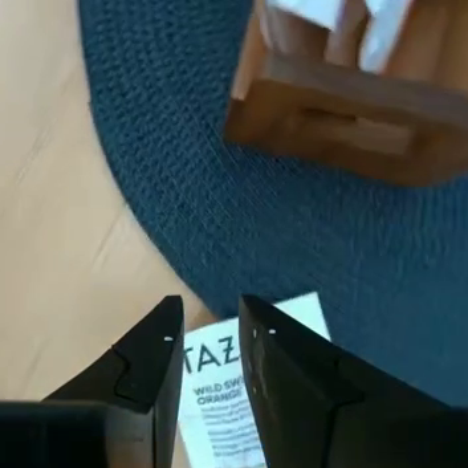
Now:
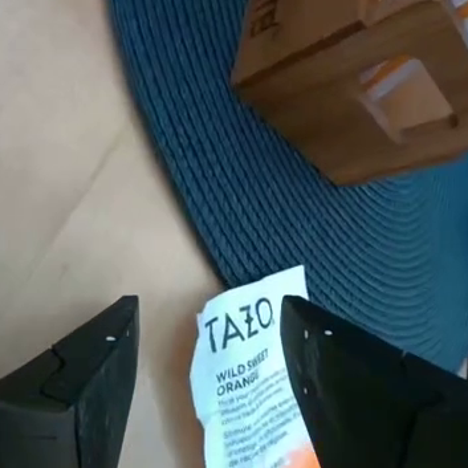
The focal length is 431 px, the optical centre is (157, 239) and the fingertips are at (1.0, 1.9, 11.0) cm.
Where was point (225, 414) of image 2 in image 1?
[206, 418]
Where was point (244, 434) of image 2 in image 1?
[225, 435]
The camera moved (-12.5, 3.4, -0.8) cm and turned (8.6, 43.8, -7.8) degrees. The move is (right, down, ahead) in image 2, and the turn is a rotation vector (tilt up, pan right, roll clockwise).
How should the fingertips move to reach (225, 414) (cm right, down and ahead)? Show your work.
In image 1: (206, 418)
Lens distortion: small
With the camera's turn undone = (206, 418) rotated by (-8.6, -43.8, 7.8) degrees = (-233, 549)
Parallax in x = -233 - 225 = -458 px
Pixels from centre = -233 - 157 = -390 px
Depth = (focal length * move right - pixels from centre * move ahead) / parallax = (431 * (-12.5) - (-390) * (-0.8)) / (-458) = (-5387.5 - 312) / (-458) = -5699.5 / (-458) = 12.4 cm
Right of the camera = (x - centre x) * depth / focal length = (225 - 157) * 12.4 / 431 = 2.0 cm
Down from the camera = (y - centre y) * depth / focal length = (414 - 239) * 12.4 / 431 = 5.0 cm
From the fingertips = (right, down, depth) - fingertips = (2.0, 5.0, 12.4) - (1.0, 1.9, 11.0) = (1.0, 3.1, 1.4) cm
Would the fingertips close on that exact spot? no
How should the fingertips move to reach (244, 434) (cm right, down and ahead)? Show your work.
In image 1: (225, 435)
Lens distortion: small
With the camera's turn undone = (225, 435) rotated by (-8.6, -43.8, 7.8) degrees = (-204, 567)
Parallax in x = -204 - 244 = -448 px
Pixels from centre = -204 - 157 = -361 px
Depth = (focal length * move right - pixels from centre * move ahead) / parallax = (431 * (-12.5) - (-361) * (-0.8)) / (-448) = (-5387.5 - 288.8) / (-448) = -5676.3 / (-448) = 12.7 cm
Right of the camera = (x - centre x) * depth / focal length = (244 - 157) * 12.7 / 431 = 2.6 cm
Down from the camera = (y - centre y) * depth / focal length = (434 - 239) * 12.7 / 431 = 5.7 cm
From the fingertips = (right, down, depth) - fingertips = (2.6, 5.7, 12.7) - (1.0, 1.9, 11.0) = (1.6, 3.8, 1.7) cm
Would the fingertips close on that exact spot? no
